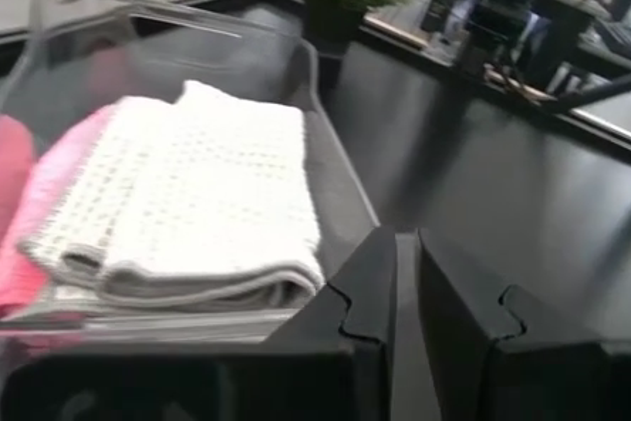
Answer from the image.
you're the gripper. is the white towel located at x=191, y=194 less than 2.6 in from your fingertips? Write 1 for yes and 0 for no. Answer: 0
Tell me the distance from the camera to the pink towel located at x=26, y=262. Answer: Around 7.3 in
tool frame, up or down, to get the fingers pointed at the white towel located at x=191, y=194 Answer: Down
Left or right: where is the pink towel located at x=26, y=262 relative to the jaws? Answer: Left
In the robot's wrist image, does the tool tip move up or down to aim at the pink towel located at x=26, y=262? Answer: Down
